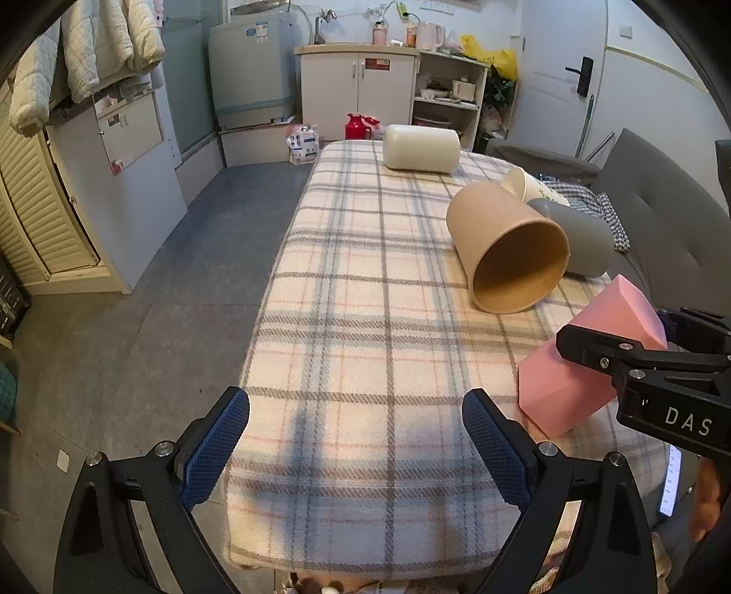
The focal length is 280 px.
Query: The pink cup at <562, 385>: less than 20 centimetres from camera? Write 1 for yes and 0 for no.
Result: 1
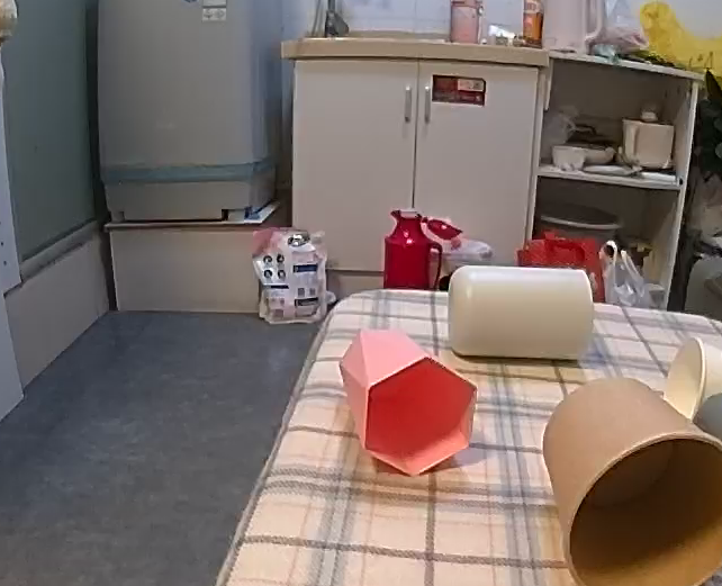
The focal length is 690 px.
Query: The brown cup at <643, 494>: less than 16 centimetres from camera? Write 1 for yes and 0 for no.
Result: 0
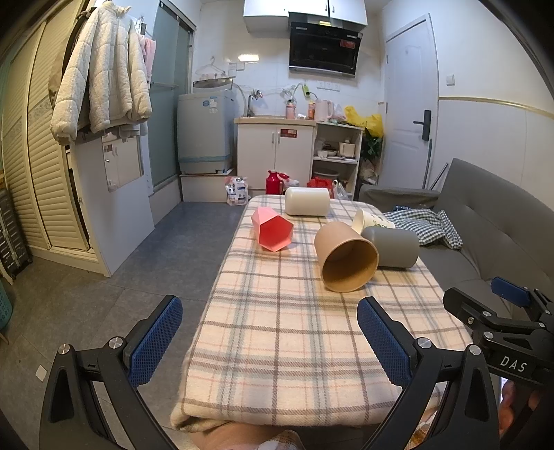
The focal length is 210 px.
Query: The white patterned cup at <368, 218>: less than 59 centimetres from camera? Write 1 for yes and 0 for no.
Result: 1
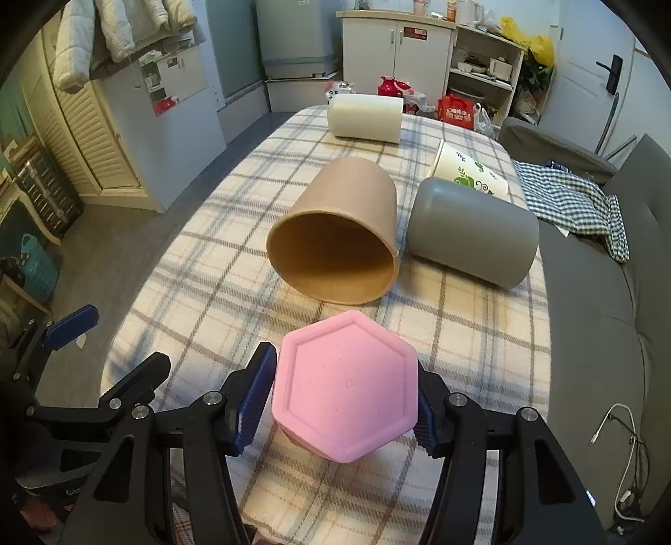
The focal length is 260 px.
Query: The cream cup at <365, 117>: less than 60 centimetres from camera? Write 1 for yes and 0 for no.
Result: 1
